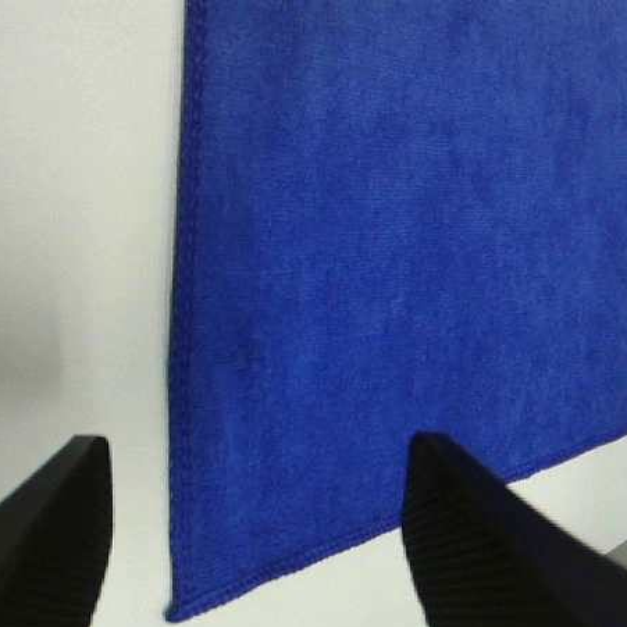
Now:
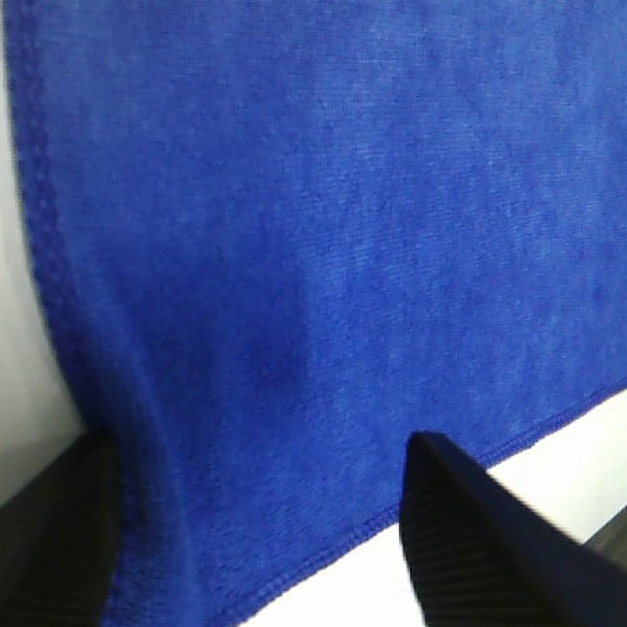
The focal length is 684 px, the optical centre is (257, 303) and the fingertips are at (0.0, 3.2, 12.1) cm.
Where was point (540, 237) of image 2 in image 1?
[539, 303]
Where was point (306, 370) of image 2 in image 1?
[351, 390]
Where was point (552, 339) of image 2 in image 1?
[548, 389]
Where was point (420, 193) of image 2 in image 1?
[442, 263]
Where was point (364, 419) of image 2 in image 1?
[393, 433]
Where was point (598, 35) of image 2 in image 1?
[591, 148]
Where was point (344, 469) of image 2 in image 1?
[375, 471]
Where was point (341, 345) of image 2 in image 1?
[378, 373]
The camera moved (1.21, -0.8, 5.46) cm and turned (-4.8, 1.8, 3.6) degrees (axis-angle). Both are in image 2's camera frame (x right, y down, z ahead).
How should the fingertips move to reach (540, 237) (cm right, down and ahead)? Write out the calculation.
In image 1: (539, 303)
Lens distortion: small
With the camera's turn undone = (539, 303) rotated by (4.8, -1.8, -3.6) degrees = (513, 229)
Disparity in x = 513 − 540 = -27 px
Pixels from centre = 513 − 257 = 256 px
Depth = (focal length × move right − pixels from centre × move ahead) / disparity = (684 × 1.21 − 256 × 5.46) / (-27) = (827.64 − 1397.76) / (-27) = -570.12 / (-27) = 21.1 cm
Right of the camera = (x − centre x) × depth / focal length = (540 − 257) × 21.1 / 684 = 8.7 cm
Down from the camera = (y − centre y) × depth / focal length = (237 − 303) × 21.1 / 684 = -2.0 cm
Offset = (right, down, depth) − fingertips = (8.7, -2.0, 21.1) − (0.0, 3.2, 12.1) = (8.7, -5.2, 9.0) cm
Would closing now pinch that exact spot? no
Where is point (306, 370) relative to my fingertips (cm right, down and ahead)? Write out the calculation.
In image 1: (351, 390)
Lens distortion: small
With the camera's turn undone = (351, 390) rotated by (4.8, -1.8, -3.6) degrees = (332, 327)
Disparity in y = 327 − 370 = -43 px
Pixels from centre = 327 − 303 = 24 px
Depth = (focal length × move down − pixels from centre × move ahead) / disparity = (684 × (-0.8) − 24 × 5.46) / (-43) = (-547.2 − 131.04) / (-43) = -678.24 / (-43) = 15.8 cm
Right of the camera = (x − centre x) × depth / focal length = (306 − 257) × 15.8 / 684 = 1.1 cm
Down from the camera = (y − centre y) × depth / focal length = (370 − 303) × 15.8 / 684 = 1.5 cm
Offset = (right, down, depth) − fingertips = (1.1, 1.5, 15.8) − (0.0, 3.2, 12.1) = (1.1, -1.7, 3.7) cm
Would closing now pinch that exact spot? no
